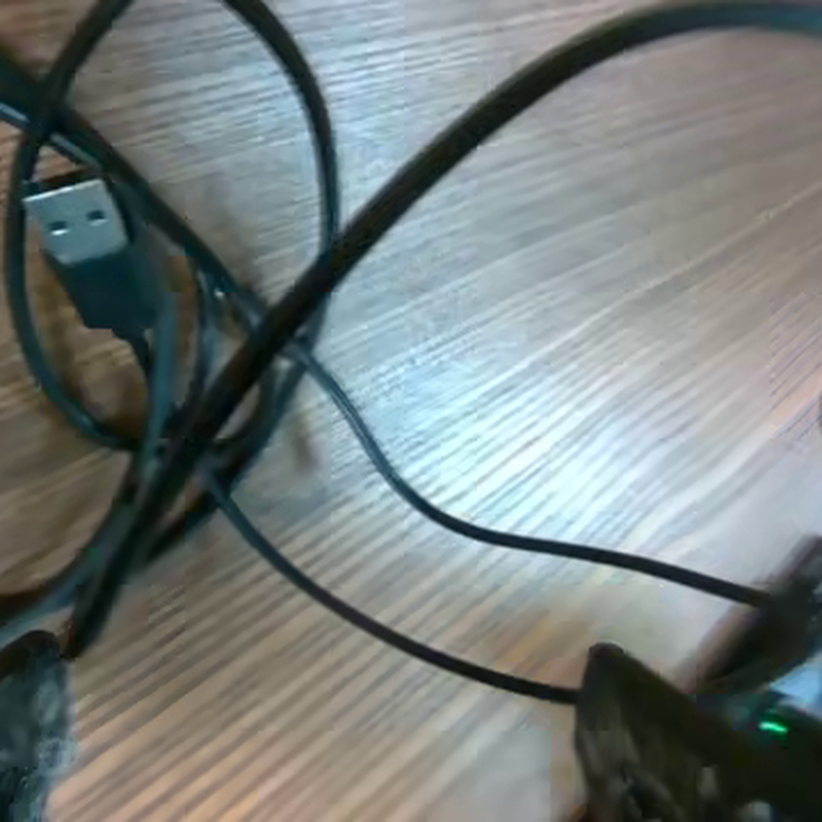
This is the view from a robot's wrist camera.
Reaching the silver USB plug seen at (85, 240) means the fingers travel 0.042 metres left, 0.042 metres up and 0.058 metres forward.
